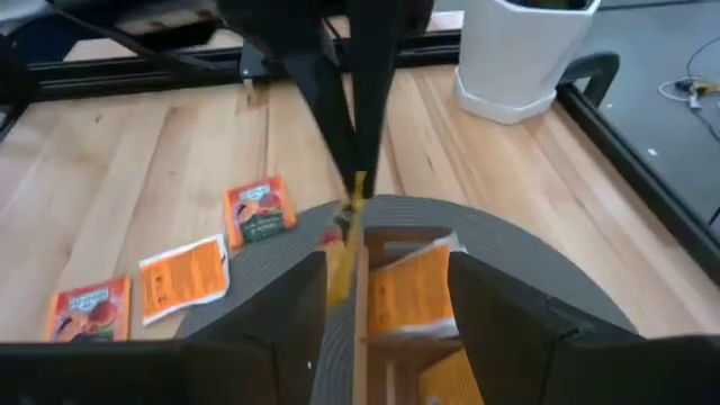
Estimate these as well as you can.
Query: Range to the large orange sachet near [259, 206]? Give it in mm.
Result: It's roughly 371 mm from the lens.
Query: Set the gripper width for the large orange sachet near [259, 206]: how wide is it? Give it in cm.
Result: About 6.5 cm across.
